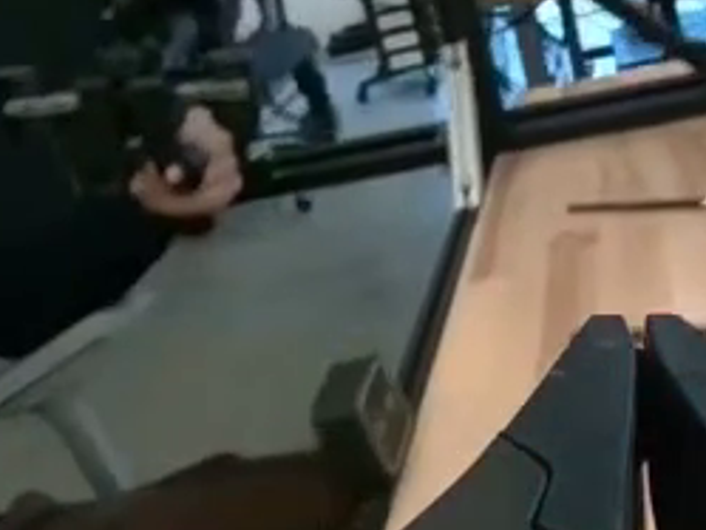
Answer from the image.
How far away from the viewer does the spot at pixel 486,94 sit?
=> I'd estimate 800 mm.
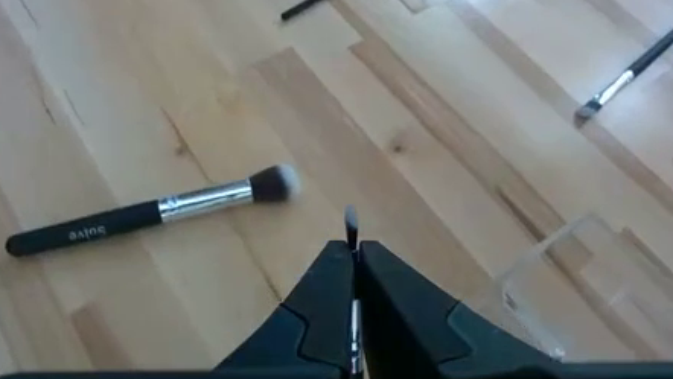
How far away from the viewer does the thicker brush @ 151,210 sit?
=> I'd estimate 236 mm.
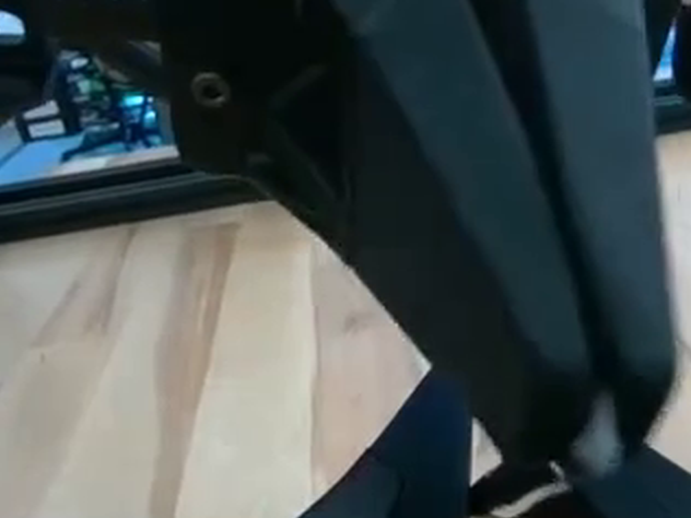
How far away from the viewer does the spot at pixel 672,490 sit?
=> I'd estimate 63 mm.
